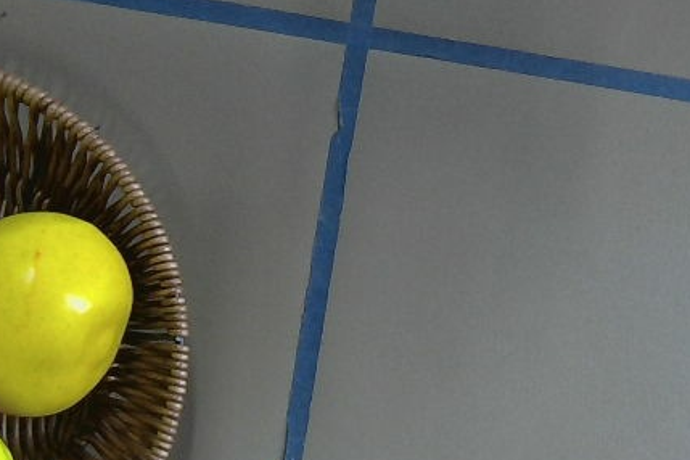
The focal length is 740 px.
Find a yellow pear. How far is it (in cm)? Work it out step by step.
Position in the image: (39, 291)
Endpoints: (16, 214), (70, 404)
Size in the image = sqrt((70 - 16)^2 + (404 - 214)^2) = 198 px
True size: about 7.3 cm
Depth = focal length * true size / size in the image = 740 * 7.3 / 198 = 27.3 cm
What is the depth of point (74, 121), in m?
0.293
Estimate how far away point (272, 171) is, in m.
0.337
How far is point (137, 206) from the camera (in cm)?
29.5
